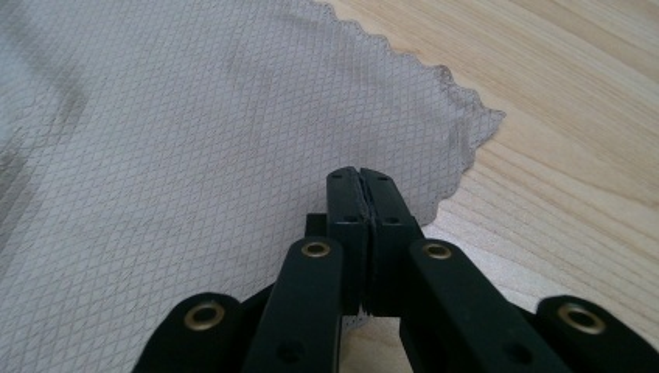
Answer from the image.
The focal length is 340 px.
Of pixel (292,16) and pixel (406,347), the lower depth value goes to pixel (406,347).
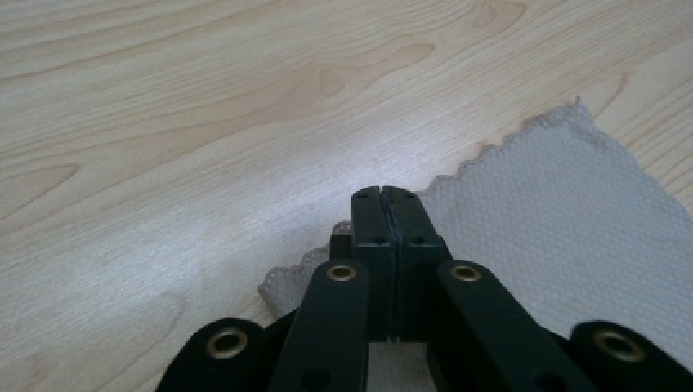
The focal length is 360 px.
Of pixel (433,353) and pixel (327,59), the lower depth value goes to pixel (433,353).
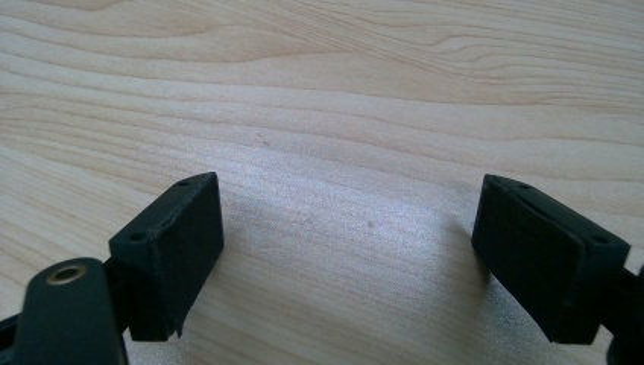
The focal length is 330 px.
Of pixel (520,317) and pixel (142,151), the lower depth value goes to pixel (520,317).
